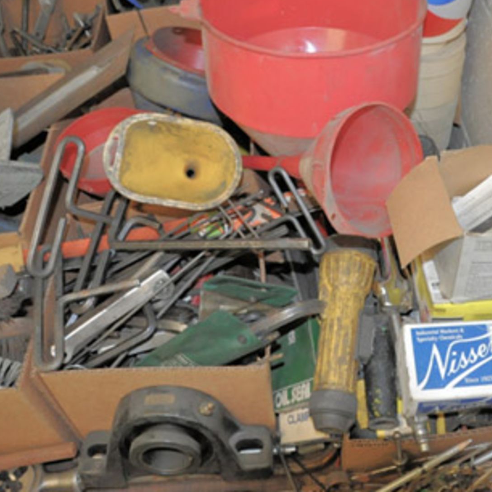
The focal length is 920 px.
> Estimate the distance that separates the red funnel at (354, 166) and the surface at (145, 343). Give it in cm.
27.0 cm
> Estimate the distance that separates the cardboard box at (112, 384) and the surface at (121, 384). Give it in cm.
0.7 cm
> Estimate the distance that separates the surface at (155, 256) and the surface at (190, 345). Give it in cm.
10.9 cm
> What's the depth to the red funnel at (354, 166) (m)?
0.943 m
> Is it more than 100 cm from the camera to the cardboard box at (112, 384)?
No
